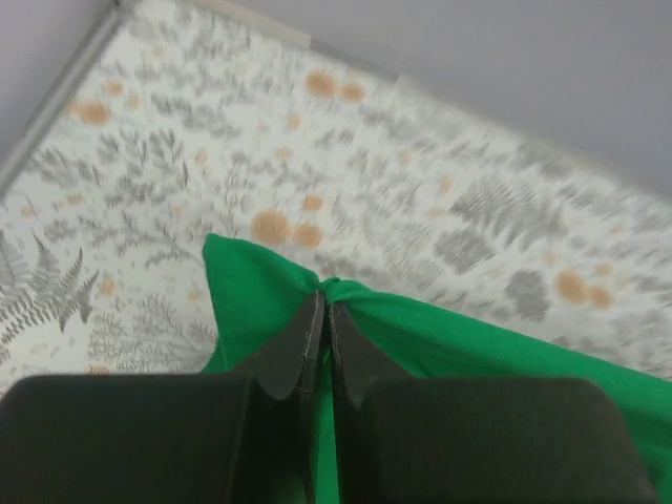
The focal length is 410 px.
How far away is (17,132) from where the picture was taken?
0.426 meters

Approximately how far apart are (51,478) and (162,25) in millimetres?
570

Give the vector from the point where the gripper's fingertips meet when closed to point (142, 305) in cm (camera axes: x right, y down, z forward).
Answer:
(-17.1, 2.8, 23.2)

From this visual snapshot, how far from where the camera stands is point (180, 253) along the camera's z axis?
1.323 feet

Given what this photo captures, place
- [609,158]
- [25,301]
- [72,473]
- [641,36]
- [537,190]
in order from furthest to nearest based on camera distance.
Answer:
[609,158] > [537,190] > [641,36] > [25,301] > [72,473]

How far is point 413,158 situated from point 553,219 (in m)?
0.194

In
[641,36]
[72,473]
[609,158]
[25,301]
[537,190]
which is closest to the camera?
[72,473]

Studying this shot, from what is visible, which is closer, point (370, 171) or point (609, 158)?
point (370, 171)

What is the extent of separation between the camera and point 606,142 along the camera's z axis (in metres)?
0.545

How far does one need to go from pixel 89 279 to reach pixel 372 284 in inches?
10.75

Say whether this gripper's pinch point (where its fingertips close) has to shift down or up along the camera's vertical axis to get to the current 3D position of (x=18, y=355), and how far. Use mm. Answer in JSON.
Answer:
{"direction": "down", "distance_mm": 67}

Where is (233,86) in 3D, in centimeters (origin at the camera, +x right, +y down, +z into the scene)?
(-11.0, -19.7, 47.8)

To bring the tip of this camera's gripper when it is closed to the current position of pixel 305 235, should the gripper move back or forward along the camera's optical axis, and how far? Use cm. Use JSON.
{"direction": "forward", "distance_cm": 28.7}

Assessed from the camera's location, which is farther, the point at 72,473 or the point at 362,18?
the point at 362,18

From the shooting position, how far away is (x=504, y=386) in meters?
0.033

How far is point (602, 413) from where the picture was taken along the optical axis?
32 millimetres

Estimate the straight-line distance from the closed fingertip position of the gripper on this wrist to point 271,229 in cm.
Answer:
29.1

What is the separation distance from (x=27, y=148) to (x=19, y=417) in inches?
19.09

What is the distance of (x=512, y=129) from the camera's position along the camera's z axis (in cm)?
54.5

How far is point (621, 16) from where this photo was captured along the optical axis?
408 millimetres

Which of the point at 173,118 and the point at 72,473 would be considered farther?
the point at 173,118

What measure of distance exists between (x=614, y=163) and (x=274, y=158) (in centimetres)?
47.1

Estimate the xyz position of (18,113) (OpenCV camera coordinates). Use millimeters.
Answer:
(-323, -148, 425)

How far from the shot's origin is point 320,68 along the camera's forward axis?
0.513 metres

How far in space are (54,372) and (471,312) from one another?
1.330 ft

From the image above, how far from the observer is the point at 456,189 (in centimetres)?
49.4

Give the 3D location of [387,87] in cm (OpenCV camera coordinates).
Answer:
(7.7, -21.5, 52.4)
